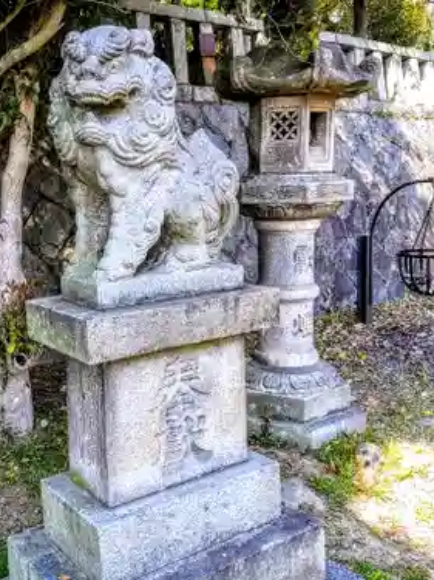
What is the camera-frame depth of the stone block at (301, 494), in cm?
352.3
